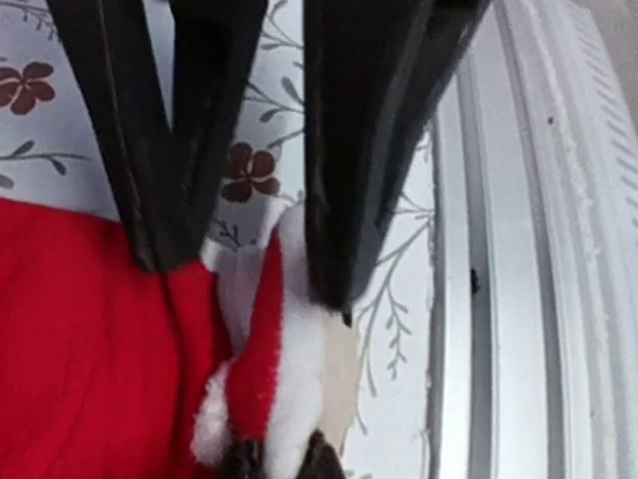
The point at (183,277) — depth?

around 11.6 centimetres

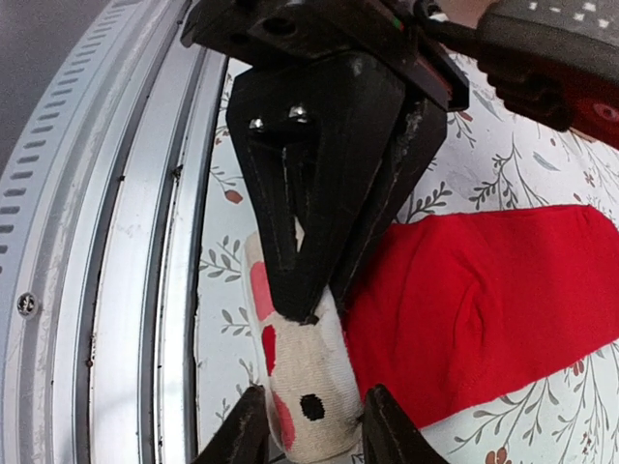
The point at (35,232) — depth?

around 11.9 centimetres

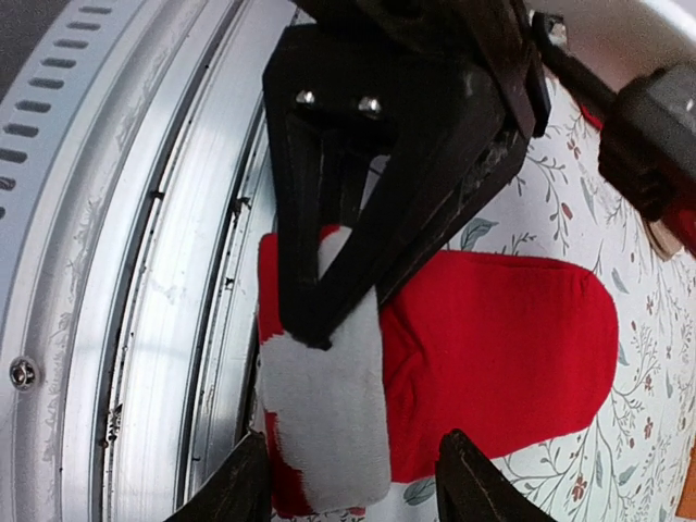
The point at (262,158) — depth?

around 13.2 centimetres

